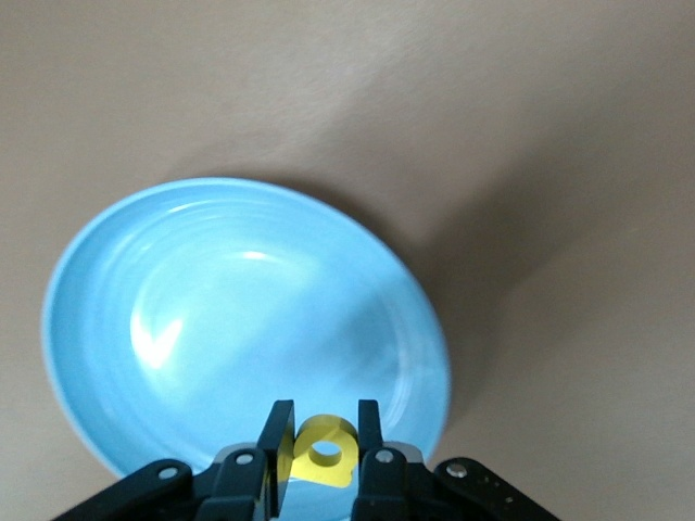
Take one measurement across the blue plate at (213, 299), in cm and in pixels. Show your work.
True size: about 18.7 cm
Opposite edges: (44, 334), (431, 310)
Size in the image = sqrt((431 - 44)^2 + (334 - 310)^2) = 388 px
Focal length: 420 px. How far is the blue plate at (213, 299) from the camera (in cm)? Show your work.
Depth = focal length * true size / size in the image = 420 * 18.7 / 388 = 20.2 cm
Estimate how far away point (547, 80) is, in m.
0.170
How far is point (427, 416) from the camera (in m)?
0.205
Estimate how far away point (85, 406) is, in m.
0.221
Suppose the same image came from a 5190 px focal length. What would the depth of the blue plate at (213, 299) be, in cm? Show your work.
Depth = focal length * true size / size in the image = 5190 * 18.7 / 388 = 250.1 cm
